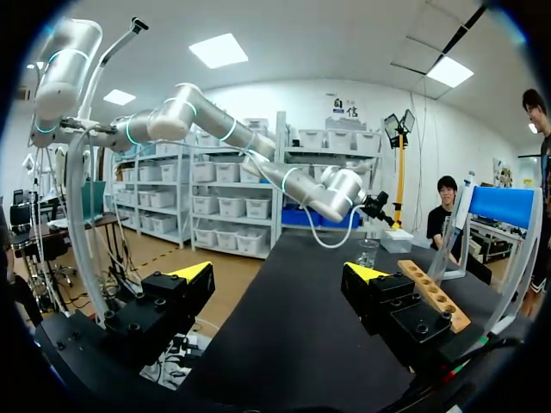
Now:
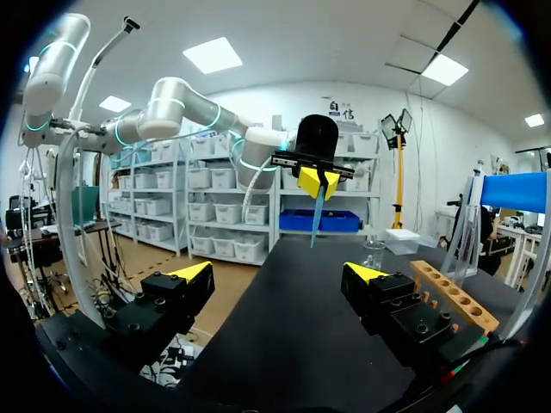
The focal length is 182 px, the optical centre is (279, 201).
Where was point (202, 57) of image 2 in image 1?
[208, 52]
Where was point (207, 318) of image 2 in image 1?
[211, 310]
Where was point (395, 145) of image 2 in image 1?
[397, 145]
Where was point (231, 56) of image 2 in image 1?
[236, 52]
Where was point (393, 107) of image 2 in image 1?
[397, 107]
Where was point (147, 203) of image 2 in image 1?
[151, 195]
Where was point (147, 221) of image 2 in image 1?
[151, 213]
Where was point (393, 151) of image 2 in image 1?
[394, 151]
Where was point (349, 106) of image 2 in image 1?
[354, 103]
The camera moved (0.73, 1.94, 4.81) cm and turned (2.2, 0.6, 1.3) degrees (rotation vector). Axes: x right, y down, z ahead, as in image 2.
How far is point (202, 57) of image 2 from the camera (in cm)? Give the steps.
In image 1: (208, 52)
Lens distortion: too large to triangulate
Estimated depth ~ 156.9 cm
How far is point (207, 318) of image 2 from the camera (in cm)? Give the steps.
In image 1: (211, 310)
Lens distortion: too large to triangulate
Estimated depth ~ 109.9 cm
